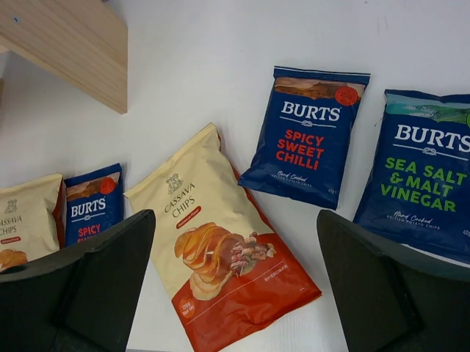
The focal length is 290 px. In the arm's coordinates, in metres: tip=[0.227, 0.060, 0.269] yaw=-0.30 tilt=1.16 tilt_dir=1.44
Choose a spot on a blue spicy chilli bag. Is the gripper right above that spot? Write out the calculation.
Blue spicy chilli bag: at (297, 164)
Spot straight below the gripper: (306, 239)
Error right in the image ≈ 0.000 m
Error up in the image ≈ 0.096 m
Image right, in the arm's axes = (cos(yaw), sin(yaw)) = (cos(-0.30), sin(-0.30)) = (0.955, -0.296)
Image up, in the arm's axes = (-sin(yaw), cos(yaw)) = (0.296, 0.955)
Move = error right * image right + error up * image up = 0.000 * (0.955, -0.296) + 0.096 * (0.296, 0.955) = (0.028, 0.092) m
New position = tip + move = (0.227, 0.060) + (0.028, 0.092) = (0.255, 0.152) m
Length of the move = sqrt(0.028^2 + 0.092^2) = 0.096 m
Lined up (within 0.02 m)? 0.096 >= 0.02, so no
